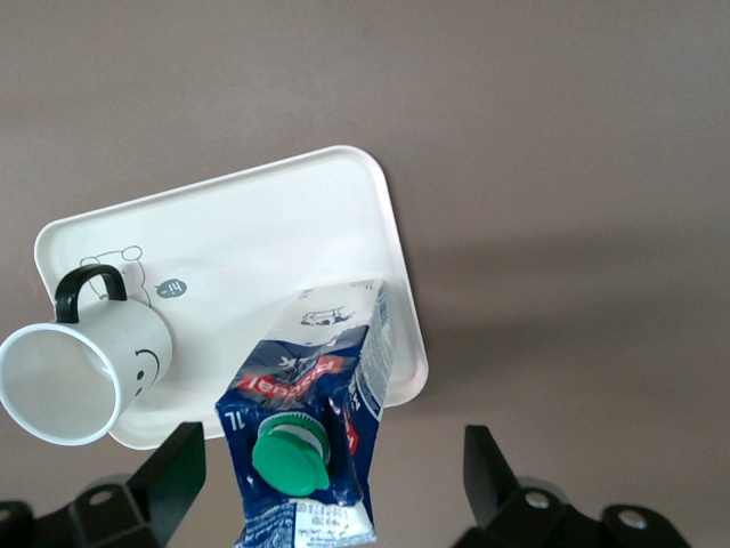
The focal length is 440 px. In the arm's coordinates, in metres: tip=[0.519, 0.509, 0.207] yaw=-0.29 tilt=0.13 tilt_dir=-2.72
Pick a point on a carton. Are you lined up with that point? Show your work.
Carton: at (308, 424)
Going straight down, the gripper lands at: (347, 404)
Gap right in the picture ~ -0.016 m
Gap up in the picture ~ -0.007 m
Picture right, in the arm's axes = (cos(yaw), sin(yaw)) = (cos(-0.29), sin(-0.29)) = (0.958, -0.286)
Picture up, in the arm's axes = (-sin(yaw), cos(yaw)) = (0.286, 0.958)
Move = gap right * picture right + gap up * picture up = -0.016 * (0.958, -0.286) + (-0.007) * (0.286, 0.958) = (-0.017, -0.002) m
Target = tip + move = (0.519, 0.509) + (-0.017, -0.002) = (0.502, 0.507) m
Distance to move = sqrt((-0.017)**2 + (-0.002)**2) = 0.017 m
Lined up (within 0.02 m)? 0.017 < 0.02, so yes
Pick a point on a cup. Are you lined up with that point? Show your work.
Cup: at (91, 365)
Going straight down, the gripper lands at: (347, 404)
Gap right in the picture ~ -0.245 m
Gap up in the picture ~ -0.058 m, after correcting for the viewing angle (in raw pixels, the point is above the landing spot)
Picture right, in the arm's axes = (cos(yaw), sin(yaw)) = (cos(-0.29), sin(-0.29)) = (0.958, -0.286)
Picture up, in the arm's axes = (-sin(yaw), cos(yaw)) = (0.286, 0.958)
Move = gap right * picture right + gap up * picture up = -0.245 * (0.958, -0.286) + (-0.058) * (0.286, 0.958) = (-0.251, 0.015) m
Target = tip + move = (0.519, 0.509) + (-0.251, 0.015) = (0.268, 0.524) m
Distance to move = sqrt((-0.251)**2 + 0.015**2) = 0.251 m
Lined up (within 0.02 m)? 0.251 >= 0.02, so no
